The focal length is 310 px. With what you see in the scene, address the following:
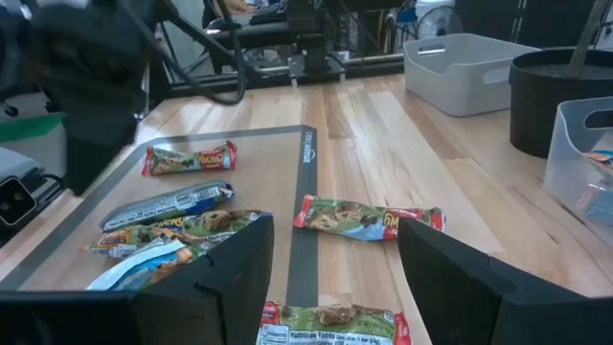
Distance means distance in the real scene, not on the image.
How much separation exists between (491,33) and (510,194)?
3.920 m

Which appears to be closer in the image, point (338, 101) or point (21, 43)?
point (21, 43)

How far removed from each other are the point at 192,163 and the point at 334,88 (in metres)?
0.368

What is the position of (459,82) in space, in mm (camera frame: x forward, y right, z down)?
(455, 225, -134)

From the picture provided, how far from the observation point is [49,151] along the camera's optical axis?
53.2 cm

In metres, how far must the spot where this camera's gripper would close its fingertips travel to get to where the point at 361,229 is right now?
0.179

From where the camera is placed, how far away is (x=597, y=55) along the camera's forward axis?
362mm

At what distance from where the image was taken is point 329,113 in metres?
0.552

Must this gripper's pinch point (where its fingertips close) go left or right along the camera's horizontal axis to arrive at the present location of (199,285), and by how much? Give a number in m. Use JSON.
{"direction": "left", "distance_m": 0.031}

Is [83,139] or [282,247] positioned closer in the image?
[83,139]

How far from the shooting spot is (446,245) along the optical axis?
0.081 meters

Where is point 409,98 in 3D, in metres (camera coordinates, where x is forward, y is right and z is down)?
(0.577, 0.192, -0.141)

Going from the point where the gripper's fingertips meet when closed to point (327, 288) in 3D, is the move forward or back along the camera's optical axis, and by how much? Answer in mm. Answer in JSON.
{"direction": "forward", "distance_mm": 139}

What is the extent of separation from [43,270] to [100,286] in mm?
121

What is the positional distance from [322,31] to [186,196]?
482 millimetres

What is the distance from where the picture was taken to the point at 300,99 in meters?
0.633

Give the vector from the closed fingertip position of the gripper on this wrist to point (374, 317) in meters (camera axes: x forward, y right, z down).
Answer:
(0.091, 0.034, 0.074)

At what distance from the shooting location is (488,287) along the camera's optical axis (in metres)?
0.062

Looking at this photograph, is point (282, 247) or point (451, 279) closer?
point (451, 279)

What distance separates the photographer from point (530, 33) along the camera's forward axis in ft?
10.485

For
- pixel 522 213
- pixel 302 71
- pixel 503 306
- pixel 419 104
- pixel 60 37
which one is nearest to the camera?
pixel 503 306

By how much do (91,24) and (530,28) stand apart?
4123 mm

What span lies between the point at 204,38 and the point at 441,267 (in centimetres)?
75.2

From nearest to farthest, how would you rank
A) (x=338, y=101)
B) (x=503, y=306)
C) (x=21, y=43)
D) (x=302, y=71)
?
(x=503, y=306)
(x=21, y=43)
(x=338, y=101)
(x=302, y=71)

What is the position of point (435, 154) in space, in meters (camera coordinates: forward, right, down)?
(0.401, 0.166, -0.025)

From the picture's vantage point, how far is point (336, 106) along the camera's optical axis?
57.6 cm

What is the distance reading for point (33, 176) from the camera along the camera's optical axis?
1.275ft
